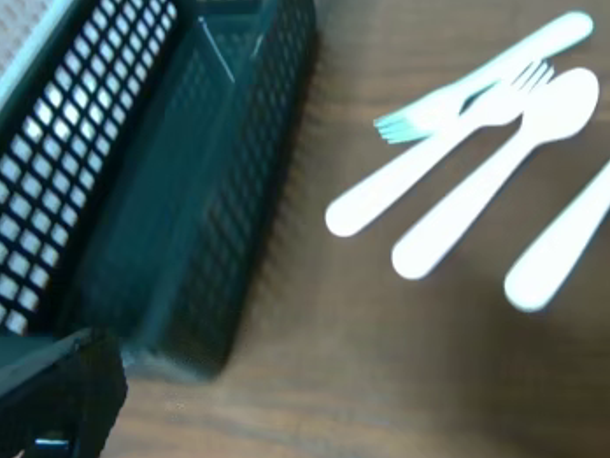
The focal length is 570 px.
Does the black basket at column 95, row 229 lie on the left-hand or right-hand side of the gripper? -> Left
Distance from the jaw tips to the black basket at column 95, row 229 along the approach axis? -> 216 millimeters
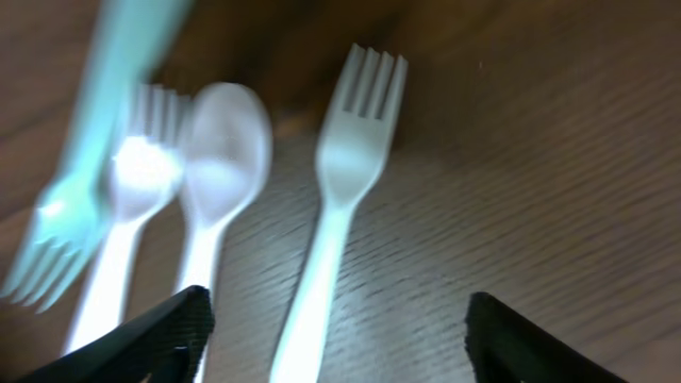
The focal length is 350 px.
Does the white plastic spoon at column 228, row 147 lie on the left-hand or right-hand side of the gripper? -> Left
Distance from the jaw tips to the white plastic spoon along the approach axis? -> 61 millimeters
